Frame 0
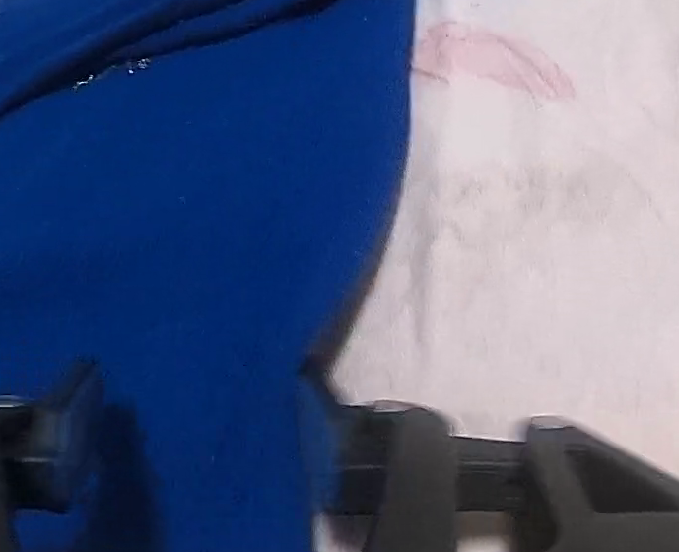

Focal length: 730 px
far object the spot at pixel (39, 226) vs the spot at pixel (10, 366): spot at pixel (39, 226)
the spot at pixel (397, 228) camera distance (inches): 7.4
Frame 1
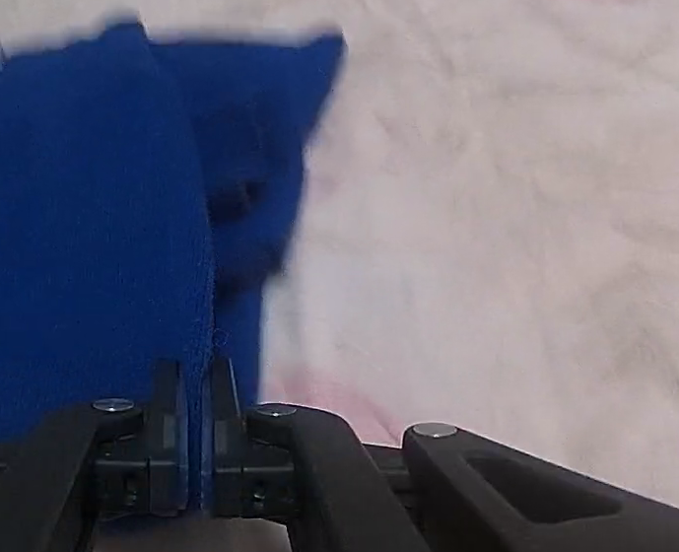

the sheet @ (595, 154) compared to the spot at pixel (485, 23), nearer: sheet @ (595, 154)
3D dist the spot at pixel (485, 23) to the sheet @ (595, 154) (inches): 3.7
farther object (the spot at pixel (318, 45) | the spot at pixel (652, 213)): spot at pixel (318, 45)
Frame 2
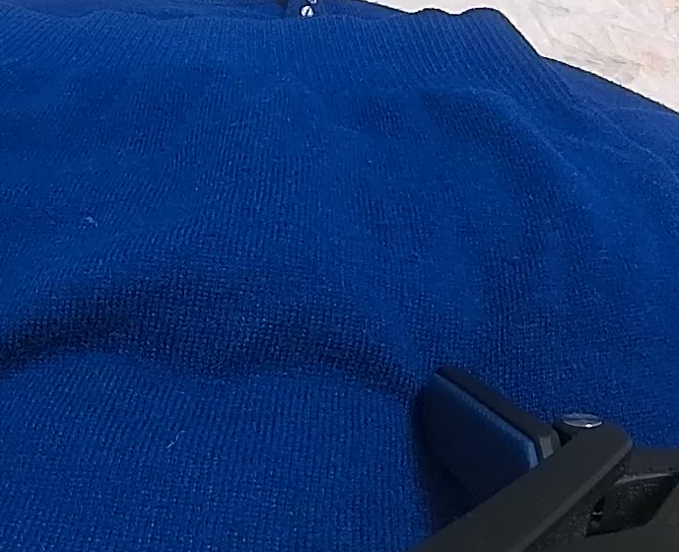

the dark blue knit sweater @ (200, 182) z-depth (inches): 6.3
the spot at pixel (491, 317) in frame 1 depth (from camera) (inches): 7.9
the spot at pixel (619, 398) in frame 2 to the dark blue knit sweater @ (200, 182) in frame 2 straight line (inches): 4.0
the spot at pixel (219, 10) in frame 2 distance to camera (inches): 10.5
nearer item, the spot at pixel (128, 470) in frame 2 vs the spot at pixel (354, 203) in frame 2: spot at pixel (128, 470) in frame 2
